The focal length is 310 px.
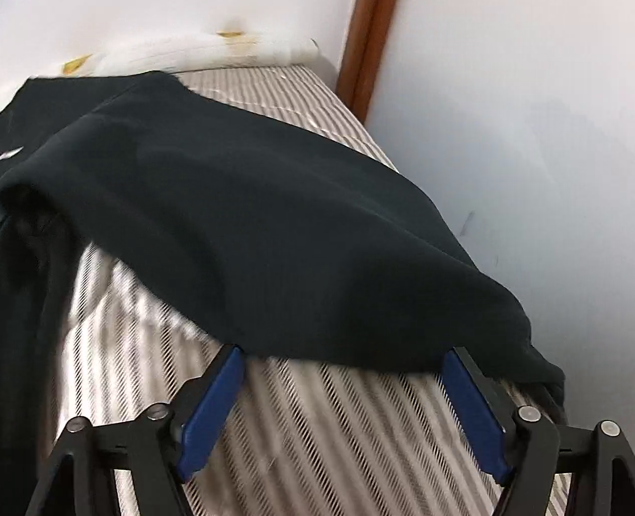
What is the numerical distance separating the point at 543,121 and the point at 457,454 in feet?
0.90

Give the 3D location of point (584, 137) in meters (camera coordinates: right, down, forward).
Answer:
(0.215, -0.102, 0.169)

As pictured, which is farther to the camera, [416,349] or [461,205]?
[461,205]

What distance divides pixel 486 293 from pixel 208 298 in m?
0.13

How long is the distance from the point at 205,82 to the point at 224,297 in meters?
0.32

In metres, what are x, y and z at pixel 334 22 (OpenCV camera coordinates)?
(0.018, -0.359, 0.375)

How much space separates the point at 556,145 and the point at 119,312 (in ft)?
1.12

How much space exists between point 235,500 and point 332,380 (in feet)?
0.24

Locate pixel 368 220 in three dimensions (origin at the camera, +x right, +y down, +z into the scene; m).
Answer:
(0.023, -0.017, 0.141)

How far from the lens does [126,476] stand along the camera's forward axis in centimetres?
8.9

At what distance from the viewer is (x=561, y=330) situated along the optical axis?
21.5cm

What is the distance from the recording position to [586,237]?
186 mm

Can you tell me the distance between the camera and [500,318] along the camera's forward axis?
12.6 cm

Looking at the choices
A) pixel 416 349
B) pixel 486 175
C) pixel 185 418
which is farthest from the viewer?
pixel 486 175

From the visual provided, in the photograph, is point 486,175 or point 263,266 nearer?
point 263,266

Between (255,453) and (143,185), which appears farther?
(143,185)

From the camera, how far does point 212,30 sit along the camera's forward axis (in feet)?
1.11

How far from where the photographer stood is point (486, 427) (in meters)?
0.07

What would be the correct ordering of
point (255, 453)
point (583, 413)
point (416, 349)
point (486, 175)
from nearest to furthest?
point (255, 453)
point (416, 349)
point (583, 413)
point (486, 175)

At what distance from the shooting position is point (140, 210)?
0.15 m

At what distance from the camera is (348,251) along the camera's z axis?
0.14 meters

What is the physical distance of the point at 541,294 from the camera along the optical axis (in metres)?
0.24

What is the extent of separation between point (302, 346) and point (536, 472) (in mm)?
107
